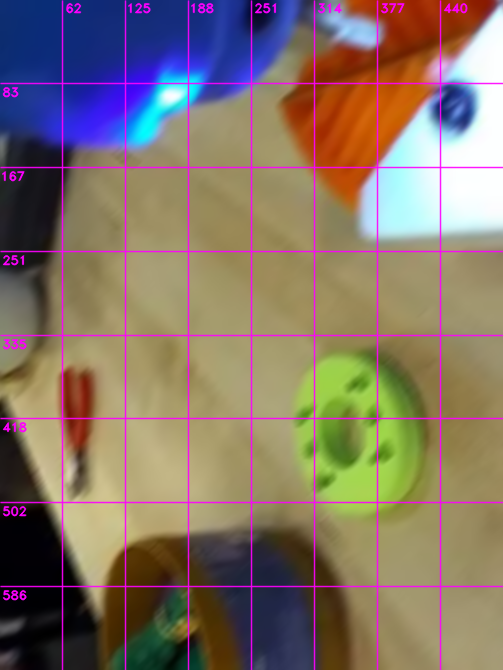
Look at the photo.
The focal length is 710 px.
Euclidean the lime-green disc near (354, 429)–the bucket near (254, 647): 125 mm.
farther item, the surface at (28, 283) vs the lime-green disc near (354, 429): The surface at (28, 283).
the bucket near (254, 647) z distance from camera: 387 mm.
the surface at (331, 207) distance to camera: 433 mm.
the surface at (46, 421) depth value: 874 mm.
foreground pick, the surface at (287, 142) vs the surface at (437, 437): The surface at (437, 437).
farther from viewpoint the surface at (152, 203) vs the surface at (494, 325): The surface at (152, 203).
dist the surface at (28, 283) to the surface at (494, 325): 658 mm.
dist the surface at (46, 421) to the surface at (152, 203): 360 mm.
